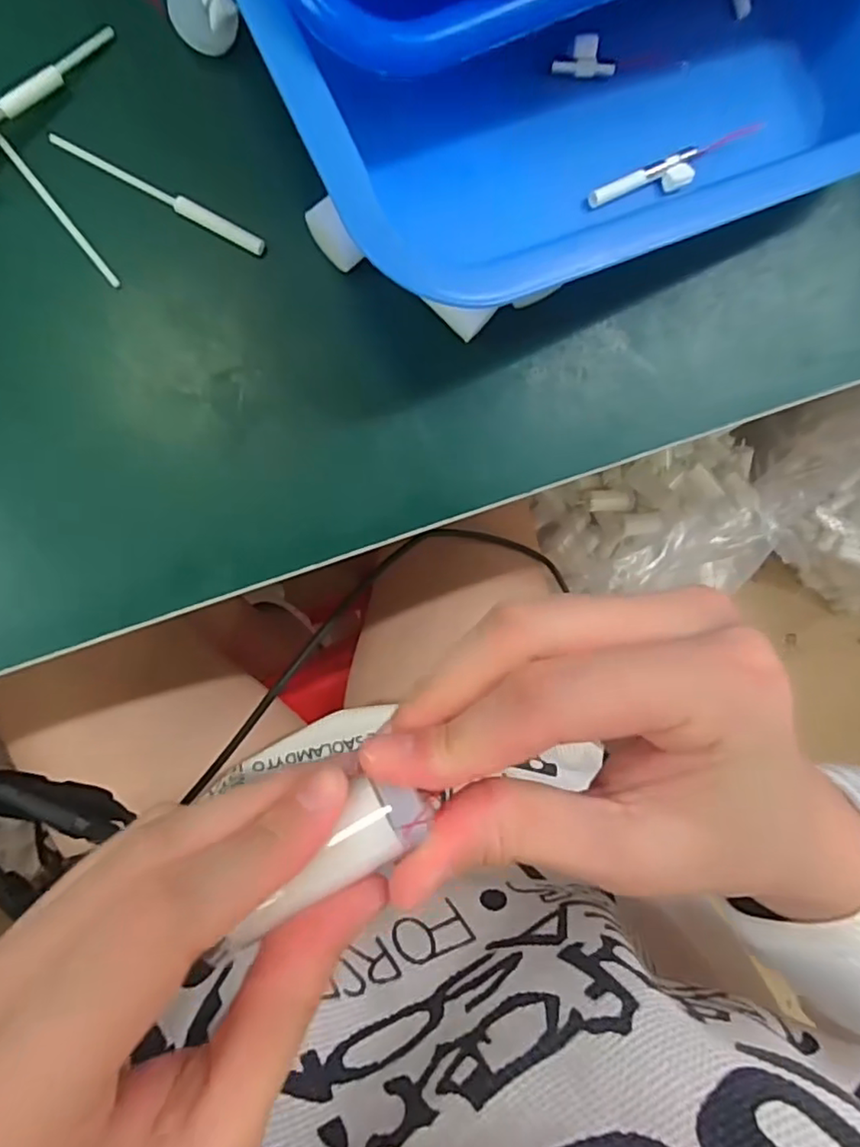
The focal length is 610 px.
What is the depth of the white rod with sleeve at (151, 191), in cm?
20.2
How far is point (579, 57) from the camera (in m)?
0.199
